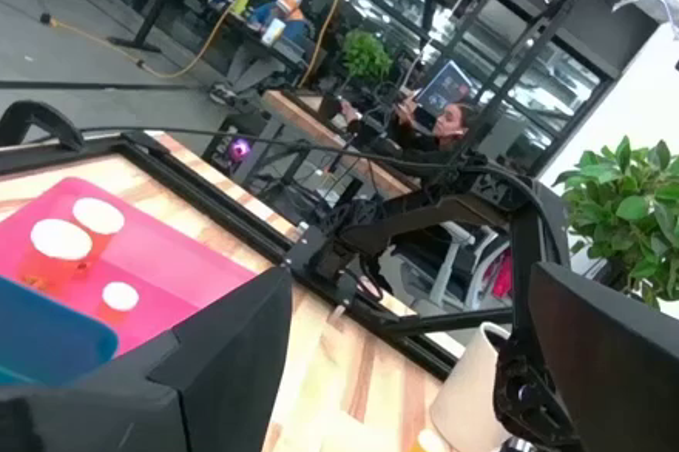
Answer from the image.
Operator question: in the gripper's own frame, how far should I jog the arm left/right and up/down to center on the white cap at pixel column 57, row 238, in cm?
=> left 26.2 centimeters, down 11.4 centimeters
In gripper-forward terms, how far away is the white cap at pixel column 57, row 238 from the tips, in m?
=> 0.274 meters
